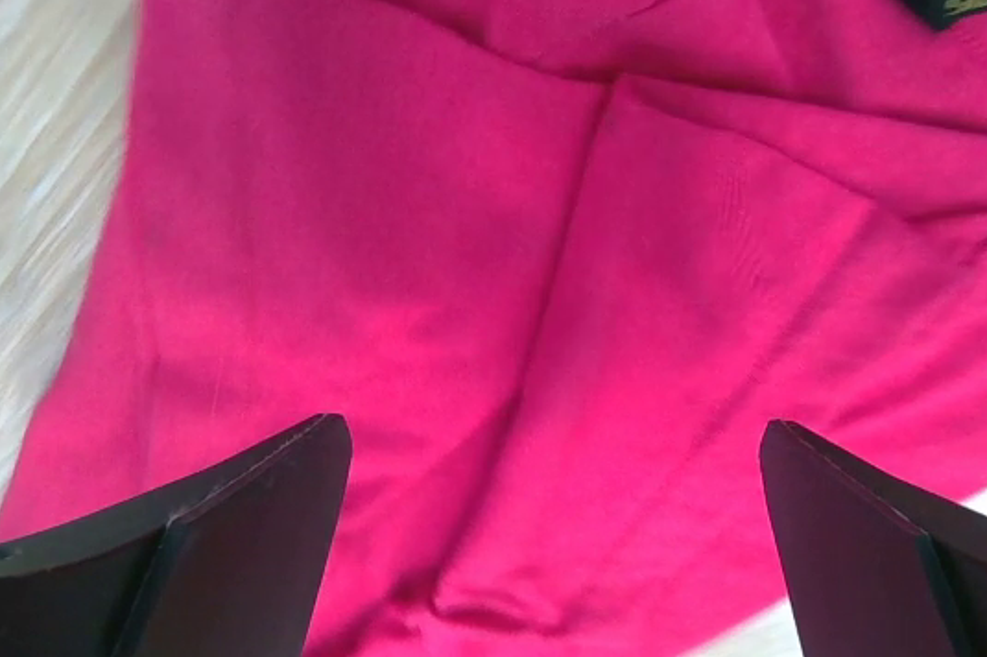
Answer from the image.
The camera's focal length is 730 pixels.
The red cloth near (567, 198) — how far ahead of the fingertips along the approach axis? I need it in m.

0.048 m

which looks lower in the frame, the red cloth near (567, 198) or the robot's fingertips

the robot's fingertips

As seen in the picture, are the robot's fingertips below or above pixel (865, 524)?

above

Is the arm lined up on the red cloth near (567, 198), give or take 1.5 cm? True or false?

false

